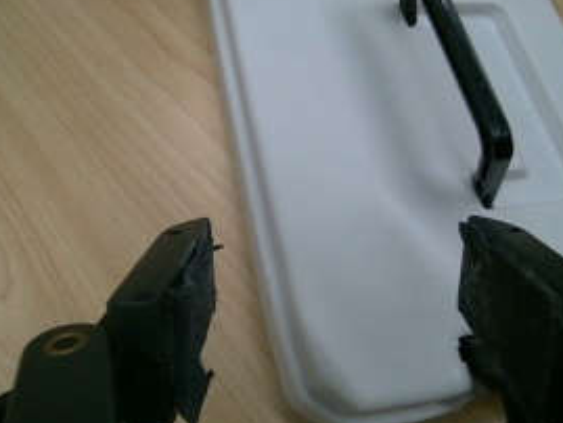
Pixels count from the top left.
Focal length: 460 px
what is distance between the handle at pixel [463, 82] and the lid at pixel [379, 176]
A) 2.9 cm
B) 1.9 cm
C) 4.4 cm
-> C
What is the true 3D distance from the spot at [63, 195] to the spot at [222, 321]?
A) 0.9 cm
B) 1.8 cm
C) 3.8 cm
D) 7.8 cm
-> D
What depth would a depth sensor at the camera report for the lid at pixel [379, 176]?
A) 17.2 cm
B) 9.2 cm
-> A
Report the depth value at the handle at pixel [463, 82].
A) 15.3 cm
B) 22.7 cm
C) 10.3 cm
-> A
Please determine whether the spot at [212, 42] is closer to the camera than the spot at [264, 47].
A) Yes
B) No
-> B
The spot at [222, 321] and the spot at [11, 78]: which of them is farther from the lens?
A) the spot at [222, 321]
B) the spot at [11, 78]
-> B
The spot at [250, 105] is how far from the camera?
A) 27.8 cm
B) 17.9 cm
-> B
